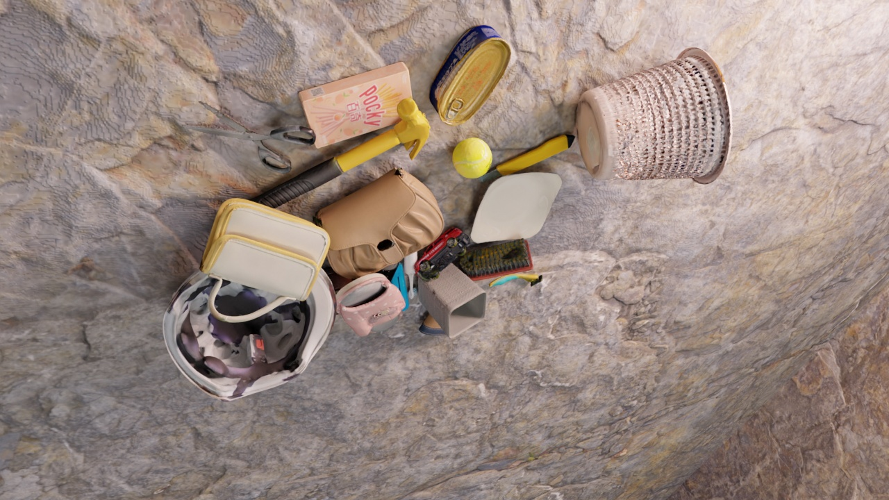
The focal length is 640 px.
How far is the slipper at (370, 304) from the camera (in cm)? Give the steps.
Edges: (345, 322), (394, 285)
True size across the line of sight ~ 11.1 cm
Size in pixels = sqrt((394 - 345)**2 + (322 - 285)**2) = 61 px
Distance from the camera = focal length * true size / size in pixels = 640 * 11.1 / 61 = 116.5 cm
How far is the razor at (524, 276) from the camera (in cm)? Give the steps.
Edges: (491, 281), (542, 280)
True size across the line of sight ~ 11.0 cm
Size in pixels = sqrt((542 - 491)**2 + (281 - 280)**2) = 51 px
Distance from the camera = focal length * true size / size in pixels = 640 * 11.0 / 51 = 138.0 cm
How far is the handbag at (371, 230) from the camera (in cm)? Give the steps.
Edges: (327, 257), (435, 197)
True size across the line of sight ~ 20.2 cm
Size in pixels = sqrt((435 - 327)**2 + (257 - 197)**2) = 124 px
Distance from the camera = focal length * true size / size in pixels = 640 * 20.2 / 124 = 104.3 cm
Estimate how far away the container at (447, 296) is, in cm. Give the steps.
Edges: (418, 277), (459, 334)
True size across the line of sight ~ 13.6 cm
Size in pixels = sqrt((459 - 418)**2 + (334 - 277)**2) = 70 px
Distance from the camera = focal length * true size / size in pixels = 640 * 13.6 / 70 = 124.3 cm
